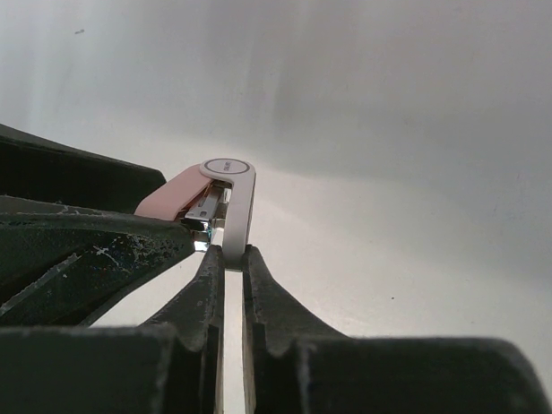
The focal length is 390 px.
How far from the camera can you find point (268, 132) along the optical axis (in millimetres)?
232

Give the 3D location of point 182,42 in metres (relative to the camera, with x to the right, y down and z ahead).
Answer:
(-0.066, -0.115, 0.265)

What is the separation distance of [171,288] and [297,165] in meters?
0.129

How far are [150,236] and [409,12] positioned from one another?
0.543 feet

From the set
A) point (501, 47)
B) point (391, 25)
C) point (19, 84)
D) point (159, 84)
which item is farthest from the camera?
point (19, 84)

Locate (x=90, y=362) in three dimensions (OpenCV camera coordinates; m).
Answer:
(-0.016, 0.013, 0.031)

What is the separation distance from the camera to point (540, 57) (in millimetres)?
170

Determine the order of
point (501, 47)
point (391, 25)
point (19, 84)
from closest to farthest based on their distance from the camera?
point (501, 47) → point (391, 25) → point (19, 84)

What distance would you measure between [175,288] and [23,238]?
17.3 centimetres

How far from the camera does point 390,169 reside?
0.199 metres

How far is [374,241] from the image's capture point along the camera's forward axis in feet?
0.665

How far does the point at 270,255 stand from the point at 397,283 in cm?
7.3

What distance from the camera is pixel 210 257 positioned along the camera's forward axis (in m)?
0.125

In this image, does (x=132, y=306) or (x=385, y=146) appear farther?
(x=132, y=306)

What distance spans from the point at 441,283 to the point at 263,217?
10.2 centimetres

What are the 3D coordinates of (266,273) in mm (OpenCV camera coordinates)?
(-3, 19, 112)

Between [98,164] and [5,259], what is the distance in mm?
56

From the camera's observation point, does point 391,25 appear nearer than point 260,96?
Yes

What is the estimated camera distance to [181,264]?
0.874ft

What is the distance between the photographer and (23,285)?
10.8 centimetres

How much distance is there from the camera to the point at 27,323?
0.113m

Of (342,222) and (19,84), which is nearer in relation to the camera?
(342,222)

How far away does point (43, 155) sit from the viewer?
5.37 inches
